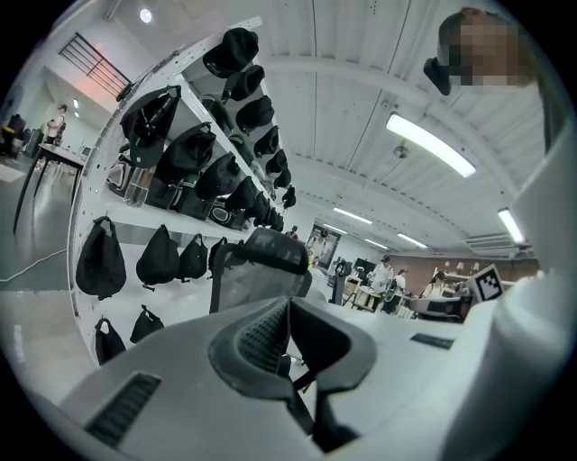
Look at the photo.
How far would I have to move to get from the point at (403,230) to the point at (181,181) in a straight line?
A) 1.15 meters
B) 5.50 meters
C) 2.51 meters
B
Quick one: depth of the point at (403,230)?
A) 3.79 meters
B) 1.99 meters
A
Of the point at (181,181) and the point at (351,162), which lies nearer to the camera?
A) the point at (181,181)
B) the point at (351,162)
A
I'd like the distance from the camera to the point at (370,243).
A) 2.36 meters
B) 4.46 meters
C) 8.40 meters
B
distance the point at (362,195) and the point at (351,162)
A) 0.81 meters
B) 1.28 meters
B
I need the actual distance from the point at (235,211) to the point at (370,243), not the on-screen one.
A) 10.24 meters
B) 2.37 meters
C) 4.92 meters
C
